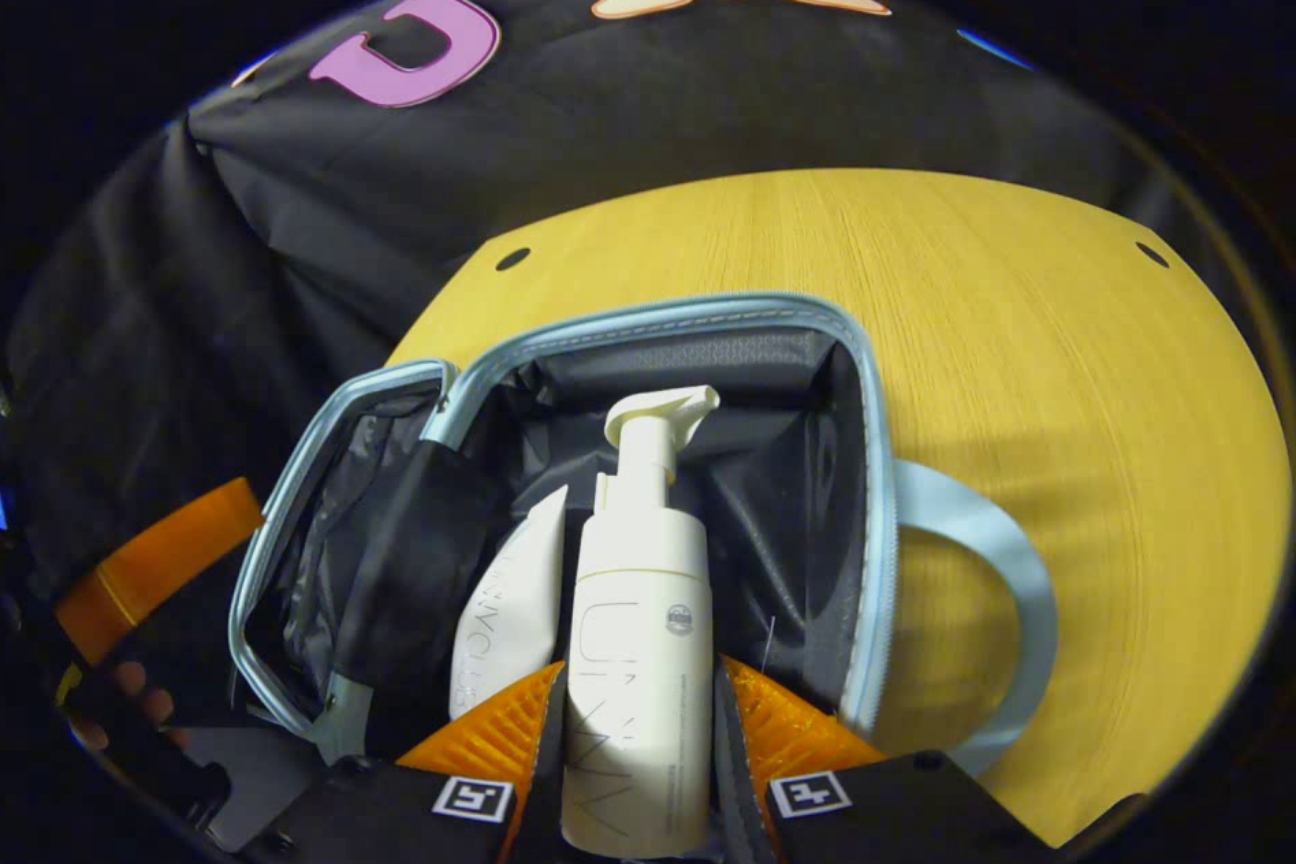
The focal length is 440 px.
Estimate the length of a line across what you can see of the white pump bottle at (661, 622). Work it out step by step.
Actual span: about 4.3 cm
Endpoints: (570, 620), (712, 624)
Span in the image = sqrt((712 - 570)^2 + (624 - 620)^2) = 142 px
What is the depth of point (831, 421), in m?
0.181
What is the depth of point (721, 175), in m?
0.432
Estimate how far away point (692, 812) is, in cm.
8.6
